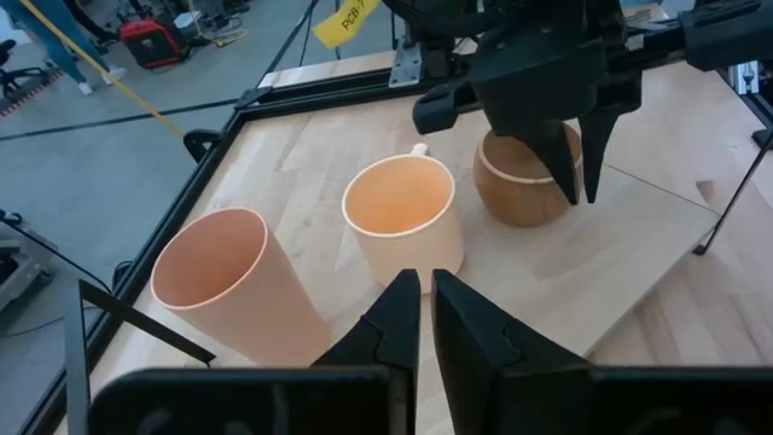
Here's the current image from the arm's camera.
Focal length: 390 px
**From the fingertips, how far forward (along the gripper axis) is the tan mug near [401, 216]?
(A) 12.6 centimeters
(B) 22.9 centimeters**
B

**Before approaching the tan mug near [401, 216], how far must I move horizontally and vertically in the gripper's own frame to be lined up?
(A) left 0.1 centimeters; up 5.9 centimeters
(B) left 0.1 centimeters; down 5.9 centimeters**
B

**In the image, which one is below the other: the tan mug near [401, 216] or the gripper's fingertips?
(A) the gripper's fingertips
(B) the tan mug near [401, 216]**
A

